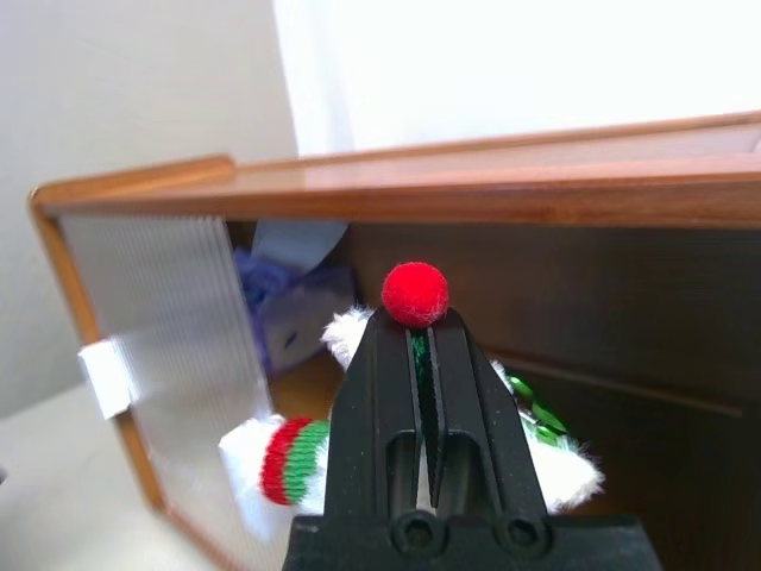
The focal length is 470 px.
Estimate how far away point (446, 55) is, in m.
0.669
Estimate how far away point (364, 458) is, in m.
0.066
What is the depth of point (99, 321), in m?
0.357
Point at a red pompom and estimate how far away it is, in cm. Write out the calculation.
Pixel: (416, 294)
Edge pixels: (382, 295), (447, 295)
Apparent span = 447 - 382 = 65 px
True span: about 1.3 cm
Distance = focal length * true span / apparent span = 470 * 1.3 / 65 = 9.4 cm
